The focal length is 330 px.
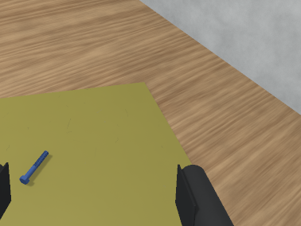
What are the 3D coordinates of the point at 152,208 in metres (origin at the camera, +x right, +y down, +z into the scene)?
(0.001, 0.086, 0.303)

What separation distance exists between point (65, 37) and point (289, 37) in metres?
0.401

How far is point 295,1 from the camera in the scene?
58.7 cm

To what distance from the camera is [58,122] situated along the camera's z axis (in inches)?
13.60

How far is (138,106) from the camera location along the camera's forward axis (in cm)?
39.2

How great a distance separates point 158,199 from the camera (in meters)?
0.312

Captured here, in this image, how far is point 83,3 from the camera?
1.750 ft

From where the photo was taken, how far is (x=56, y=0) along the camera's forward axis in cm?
52.3

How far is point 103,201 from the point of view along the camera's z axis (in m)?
0.296

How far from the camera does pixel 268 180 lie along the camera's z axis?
0.362 metres

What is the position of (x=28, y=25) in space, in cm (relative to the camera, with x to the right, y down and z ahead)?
(-17.4, -12.4, 45.7)

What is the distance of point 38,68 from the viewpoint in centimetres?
40.1

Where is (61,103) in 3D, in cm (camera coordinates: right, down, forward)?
(-10.0, -1.0, 36.6)
